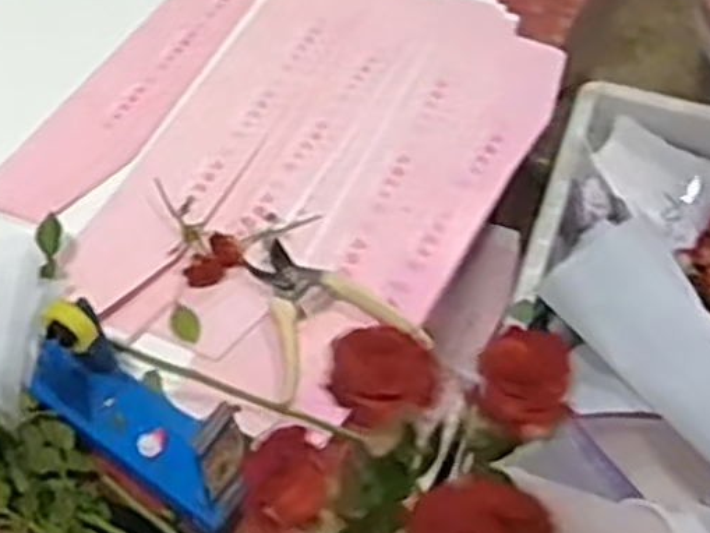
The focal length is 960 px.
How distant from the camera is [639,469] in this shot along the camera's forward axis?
1.188 m

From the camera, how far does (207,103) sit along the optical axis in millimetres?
944

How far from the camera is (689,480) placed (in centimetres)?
117.4

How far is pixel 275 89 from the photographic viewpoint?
98.4cm

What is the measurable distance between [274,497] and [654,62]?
7.605 ft

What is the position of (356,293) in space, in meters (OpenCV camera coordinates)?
(-0.003, 0.023, 0.843)

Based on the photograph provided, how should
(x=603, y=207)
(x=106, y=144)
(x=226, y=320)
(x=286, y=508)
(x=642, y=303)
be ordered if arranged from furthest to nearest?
(x=603, y=207), (x=642, y=303), (x=106, y=144), (x=226, y=320), (x=286, y=508)

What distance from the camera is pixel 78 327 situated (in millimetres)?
677

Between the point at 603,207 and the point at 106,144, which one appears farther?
the point at 603,207

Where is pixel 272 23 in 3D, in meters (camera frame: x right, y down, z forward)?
(-0.090, -0.264, 1.028)

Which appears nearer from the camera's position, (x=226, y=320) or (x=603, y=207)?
(x=226, y=320)

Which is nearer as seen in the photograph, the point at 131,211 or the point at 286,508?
the point at 286,508

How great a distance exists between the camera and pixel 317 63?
1025 millimetres

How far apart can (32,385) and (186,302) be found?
15.5 centimetres

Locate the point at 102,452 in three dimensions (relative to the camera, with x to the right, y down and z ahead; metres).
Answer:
(-0.194, 0.143, 0.720)

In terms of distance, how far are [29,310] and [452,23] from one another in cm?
58.7

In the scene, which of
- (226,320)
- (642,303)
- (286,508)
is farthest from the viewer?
(642,303)

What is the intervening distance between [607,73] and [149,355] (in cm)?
184.1

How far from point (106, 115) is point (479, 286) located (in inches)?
26.92

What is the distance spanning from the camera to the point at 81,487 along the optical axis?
2.296 ft

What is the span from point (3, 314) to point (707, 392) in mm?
679

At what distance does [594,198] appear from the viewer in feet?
4.377

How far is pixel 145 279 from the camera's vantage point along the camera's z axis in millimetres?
827
